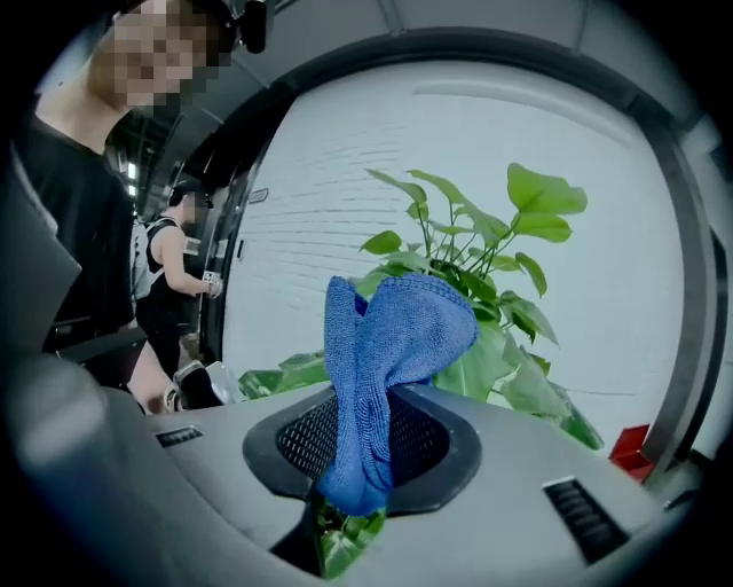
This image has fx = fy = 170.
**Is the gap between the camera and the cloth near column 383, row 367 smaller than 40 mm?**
no

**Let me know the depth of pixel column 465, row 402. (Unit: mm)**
approximately 67 mm

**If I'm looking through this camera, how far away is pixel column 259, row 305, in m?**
approximately 1.192 m

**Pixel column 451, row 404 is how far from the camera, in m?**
approximately 0.068 m

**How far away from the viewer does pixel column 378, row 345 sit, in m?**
approximately 0.093 m

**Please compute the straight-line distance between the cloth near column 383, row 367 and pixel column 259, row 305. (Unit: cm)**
approximately 137.2 cm

